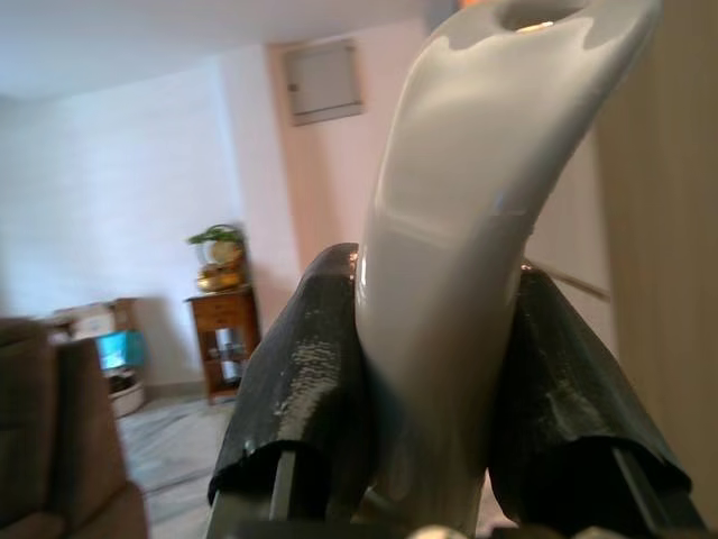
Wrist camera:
<question>Let me know the depth of pixel [637, 173]. No need to be exact.</question>
<answer>About 833mm.</answer>
<question>Distance from camera to pixel [692, 409]: does it exceed 600mm? Yes or no?</question>
<answer>yes</answer>
<question>Which sits further from the lens, pixel [369, 366] or pixel [659, 309]?</question>
<answer>The farther one is pixel [659, 309].</answer>
